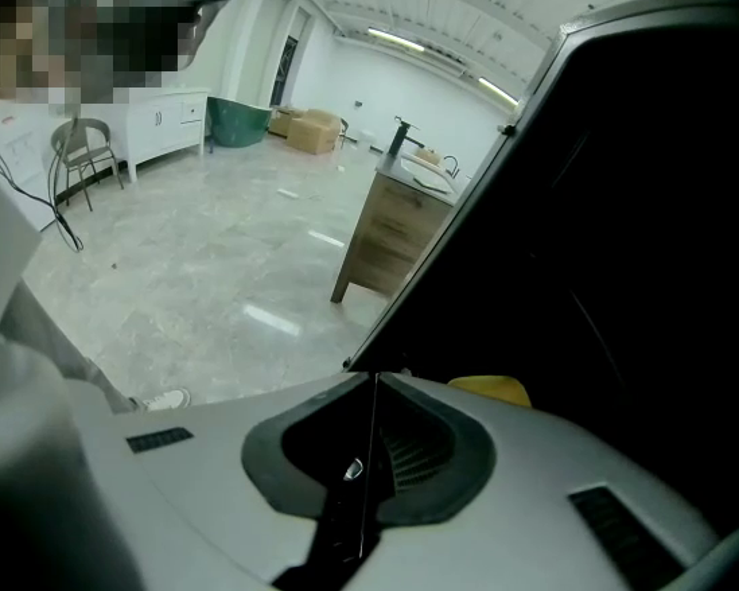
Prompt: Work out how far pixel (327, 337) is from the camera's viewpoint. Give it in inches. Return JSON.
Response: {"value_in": 41.8}

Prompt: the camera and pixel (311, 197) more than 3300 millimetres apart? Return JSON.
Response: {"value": false}

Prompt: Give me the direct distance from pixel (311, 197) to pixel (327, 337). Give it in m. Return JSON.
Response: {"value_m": 1.627}

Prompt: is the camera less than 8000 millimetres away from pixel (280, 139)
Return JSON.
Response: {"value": true}

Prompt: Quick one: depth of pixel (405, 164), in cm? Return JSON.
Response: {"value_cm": 90.6}

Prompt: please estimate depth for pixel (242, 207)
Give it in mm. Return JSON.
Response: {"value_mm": 1484}

